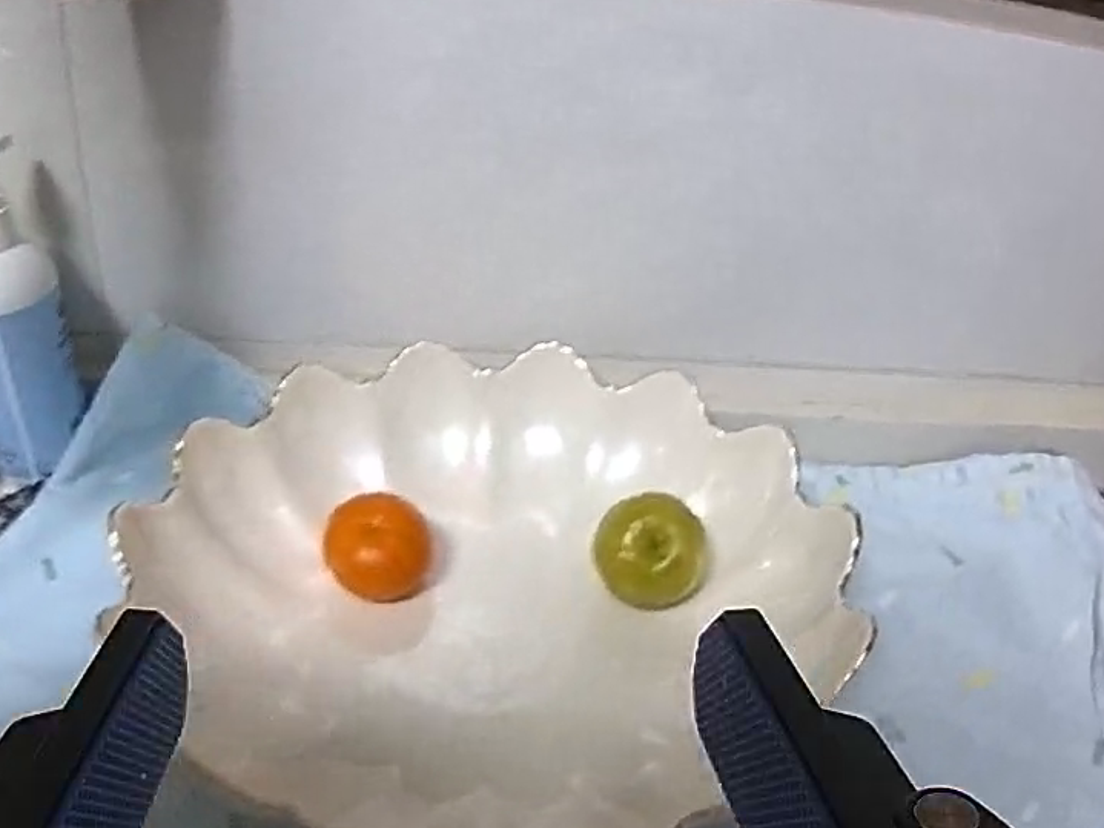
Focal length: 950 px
the green fruit span across: 4.8cm
estimated depth of the light blue cloth: 34.8cm
